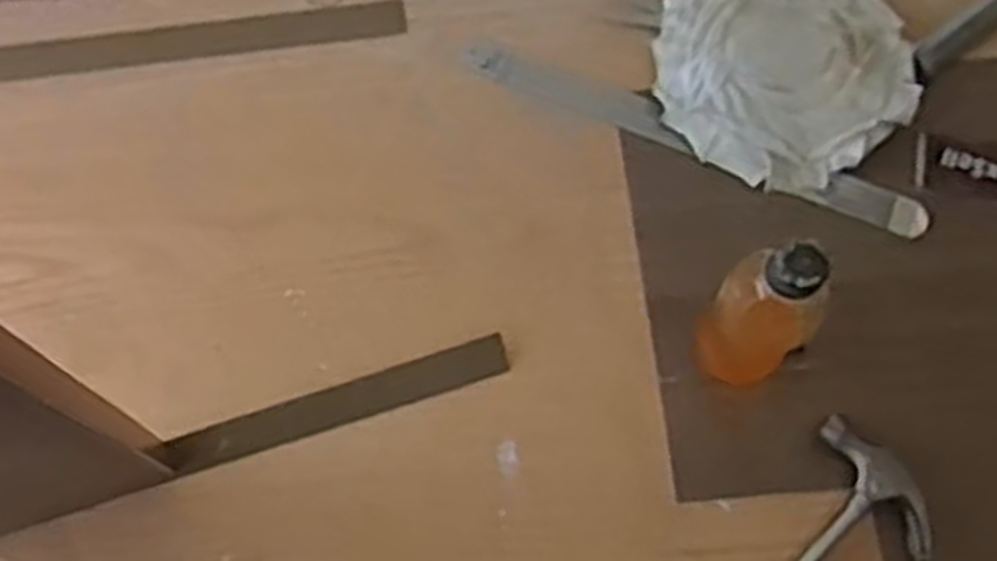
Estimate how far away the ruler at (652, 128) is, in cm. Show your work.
Edges: (470, 54), (930, 224)
Physical size ~ 34.6 cm
Apparent size = sqrt((930 - 470)**2 + (224 - 54)**2) = 490 px
Focal length ~ 1110 px
Distance from the camera = focal length * physical size / apparent size = 1110 * 34.6 / 490 = 78.4 cm
